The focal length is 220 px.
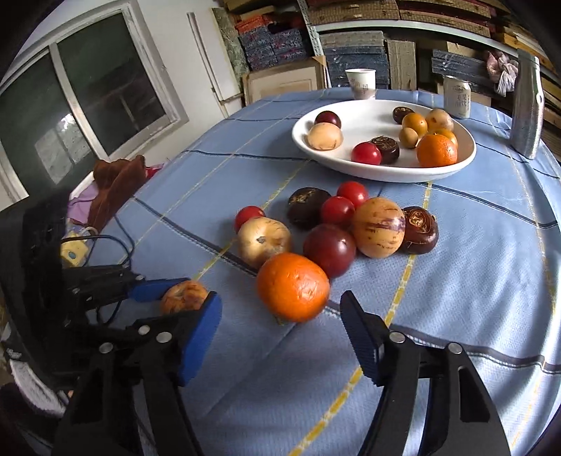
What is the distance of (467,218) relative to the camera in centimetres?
14.9

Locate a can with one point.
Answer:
(457,96)

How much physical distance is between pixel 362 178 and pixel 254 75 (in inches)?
60.37

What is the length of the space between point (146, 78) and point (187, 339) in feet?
5.129

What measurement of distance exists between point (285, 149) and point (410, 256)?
244 millimetres

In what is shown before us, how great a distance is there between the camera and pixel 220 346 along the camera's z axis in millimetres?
139

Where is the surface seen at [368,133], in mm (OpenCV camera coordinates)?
(130, -160, 279)

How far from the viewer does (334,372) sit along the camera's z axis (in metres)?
0.109

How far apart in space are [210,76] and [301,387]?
167.9cm

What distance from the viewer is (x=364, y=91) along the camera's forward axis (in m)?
0.381

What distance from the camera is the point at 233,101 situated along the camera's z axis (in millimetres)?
1370

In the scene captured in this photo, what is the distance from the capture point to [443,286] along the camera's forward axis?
12.1cm

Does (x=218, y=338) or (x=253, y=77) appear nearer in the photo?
(x=218, y=338)

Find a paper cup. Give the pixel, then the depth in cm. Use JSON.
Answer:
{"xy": [361, 83], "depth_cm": 36.9}

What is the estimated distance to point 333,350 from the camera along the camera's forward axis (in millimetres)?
119

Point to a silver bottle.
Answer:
(528, 109)

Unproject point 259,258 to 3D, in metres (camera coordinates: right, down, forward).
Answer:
(-0.016, 0.014, 0.160)

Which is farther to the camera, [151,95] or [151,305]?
[151,95]

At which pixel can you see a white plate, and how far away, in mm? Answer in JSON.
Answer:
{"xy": [351, 116], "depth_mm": 316}

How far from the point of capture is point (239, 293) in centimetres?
16.8
